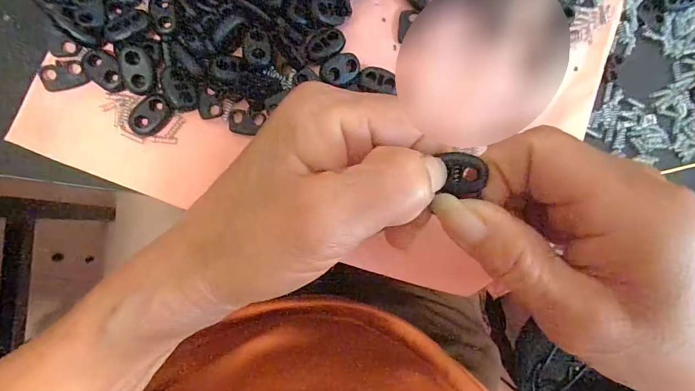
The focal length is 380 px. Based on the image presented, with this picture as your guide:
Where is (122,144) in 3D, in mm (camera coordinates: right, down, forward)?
(-106, -24, 180)

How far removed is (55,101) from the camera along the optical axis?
175 mm

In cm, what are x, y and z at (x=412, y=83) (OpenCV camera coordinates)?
(3.4, -6.0, 20.4)

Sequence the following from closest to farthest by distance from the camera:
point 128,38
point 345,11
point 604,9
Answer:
point 128,38 → point 345,11 → point 604,9

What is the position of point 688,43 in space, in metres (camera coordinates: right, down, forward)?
(0.204, -0.091, 0.229)

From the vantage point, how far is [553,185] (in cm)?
12.6

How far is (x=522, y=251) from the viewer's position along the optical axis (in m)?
0.128

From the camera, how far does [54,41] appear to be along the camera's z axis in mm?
174

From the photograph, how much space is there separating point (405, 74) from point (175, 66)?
11.4 cm

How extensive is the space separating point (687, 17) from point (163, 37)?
296mm

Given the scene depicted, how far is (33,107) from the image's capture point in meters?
0.172

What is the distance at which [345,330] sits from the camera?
0.298m

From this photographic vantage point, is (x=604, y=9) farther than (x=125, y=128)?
Yes

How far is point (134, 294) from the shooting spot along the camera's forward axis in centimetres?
12.9

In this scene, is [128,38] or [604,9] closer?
[128,38]

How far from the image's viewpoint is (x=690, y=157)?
223 mm

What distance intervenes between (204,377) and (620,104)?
0.965 ft

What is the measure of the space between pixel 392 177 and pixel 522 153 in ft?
0.172

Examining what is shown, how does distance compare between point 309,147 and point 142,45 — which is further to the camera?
point 142,45

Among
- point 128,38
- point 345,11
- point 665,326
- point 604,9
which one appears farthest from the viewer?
point 604,9

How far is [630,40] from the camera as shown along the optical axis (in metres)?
0.223

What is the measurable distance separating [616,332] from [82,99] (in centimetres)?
23.4

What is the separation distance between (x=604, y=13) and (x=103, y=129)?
0.902 feet
